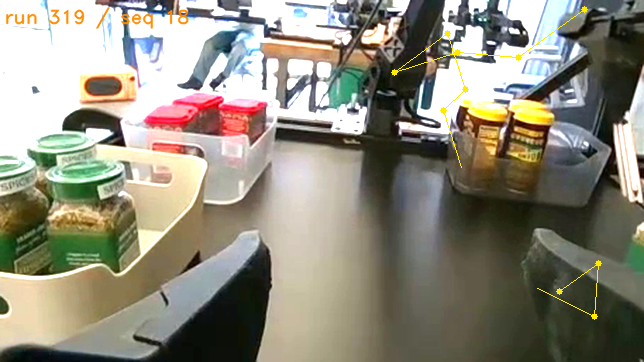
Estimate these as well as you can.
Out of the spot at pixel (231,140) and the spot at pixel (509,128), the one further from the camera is the spot at pixel (509,128).
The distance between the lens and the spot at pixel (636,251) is 35.5 centimetres.
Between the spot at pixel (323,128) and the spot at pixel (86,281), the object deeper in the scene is the spot at pixel (323,128).
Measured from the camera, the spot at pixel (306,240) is 47.6 centimetres away.
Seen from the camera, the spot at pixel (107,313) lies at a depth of 29.5 centimetres.
